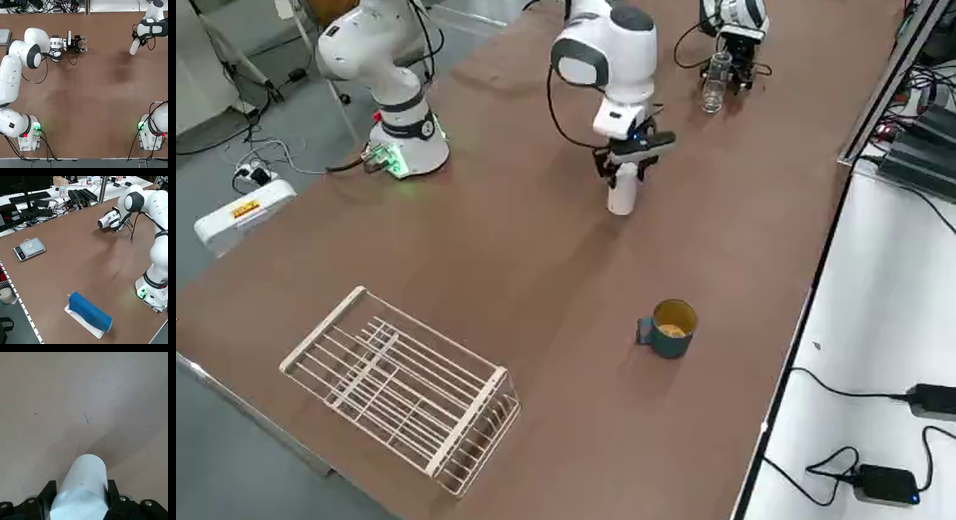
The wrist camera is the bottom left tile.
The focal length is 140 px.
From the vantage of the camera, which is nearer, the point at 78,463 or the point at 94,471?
the point at 94,471

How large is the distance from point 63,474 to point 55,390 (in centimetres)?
16.0

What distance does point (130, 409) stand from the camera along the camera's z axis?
24.5 centimetres

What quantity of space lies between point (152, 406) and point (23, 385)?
24.1cm

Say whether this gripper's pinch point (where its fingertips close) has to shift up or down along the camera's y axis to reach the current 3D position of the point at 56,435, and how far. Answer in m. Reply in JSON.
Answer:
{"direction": "up", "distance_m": 0.056}

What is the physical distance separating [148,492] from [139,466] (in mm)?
57

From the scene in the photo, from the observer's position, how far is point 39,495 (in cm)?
11.6

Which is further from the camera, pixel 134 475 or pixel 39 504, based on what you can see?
pixel 134 475

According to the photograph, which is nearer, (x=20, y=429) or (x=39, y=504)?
(x=39, y=504)

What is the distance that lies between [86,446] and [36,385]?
0.146 metres

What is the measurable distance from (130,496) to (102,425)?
0.147 meters

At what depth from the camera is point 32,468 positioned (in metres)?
0.271

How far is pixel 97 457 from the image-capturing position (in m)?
0.196

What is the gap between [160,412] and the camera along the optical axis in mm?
241

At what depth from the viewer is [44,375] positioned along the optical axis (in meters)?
0.250

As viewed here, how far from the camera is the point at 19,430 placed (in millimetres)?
265

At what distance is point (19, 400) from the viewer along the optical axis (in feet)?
0.848

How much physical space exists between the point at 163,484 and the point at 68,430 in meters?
0.211

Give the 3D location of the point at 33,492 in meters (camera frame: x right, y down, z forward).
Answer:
(-0.102, 0.114, 0.276)

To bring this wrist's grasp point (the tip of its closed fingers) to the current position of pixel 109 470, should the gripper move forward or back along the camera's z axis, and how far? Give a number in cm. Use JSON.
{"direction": "forward", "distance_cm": 10.4}

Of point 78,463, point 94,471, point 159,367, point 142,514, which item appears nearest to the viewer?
point 142,514

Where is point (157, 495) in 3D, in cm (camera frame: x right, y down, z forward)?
(14.4, 11.7, 25.8)

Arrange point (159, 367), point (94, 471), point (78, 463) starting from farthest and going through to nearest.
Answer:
point (159, 367), point (78, 463), point (94, 471)

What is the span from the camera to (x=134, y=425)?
0.247 meters

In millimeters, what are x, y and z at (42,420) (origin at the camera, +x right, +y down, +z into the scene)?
(-78, -29, 259)

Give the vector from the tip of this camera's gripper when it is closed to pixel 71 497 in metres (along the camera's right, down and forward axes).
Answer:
(-0.009, -0.004, -0.041)

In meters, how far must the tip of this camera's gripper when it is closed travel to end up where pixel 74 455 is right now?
0.109
